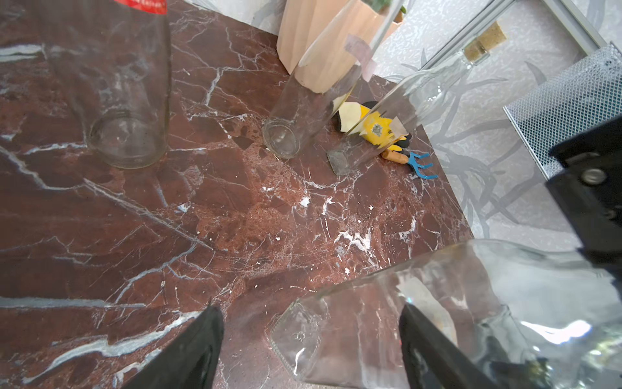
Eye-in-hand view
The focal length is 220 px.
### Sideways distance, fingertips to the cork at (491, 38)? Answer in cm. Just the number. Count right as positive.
19.7

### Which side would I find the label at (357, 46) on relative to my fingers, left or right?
right

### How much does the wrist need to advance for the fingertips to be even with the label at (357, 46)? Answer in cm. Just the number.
20.1

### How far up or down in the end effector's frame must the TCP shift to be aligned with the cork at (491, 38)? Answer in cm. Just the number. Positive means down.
-12.2

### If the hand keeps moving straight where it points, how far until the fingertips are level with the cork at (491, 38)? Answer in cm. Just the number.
22.0

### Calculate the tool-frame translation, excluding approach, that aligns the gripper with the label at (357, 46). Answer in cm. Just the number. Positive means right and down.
(4.9, -11.3)

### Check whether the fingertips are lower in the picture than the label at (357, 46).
yes

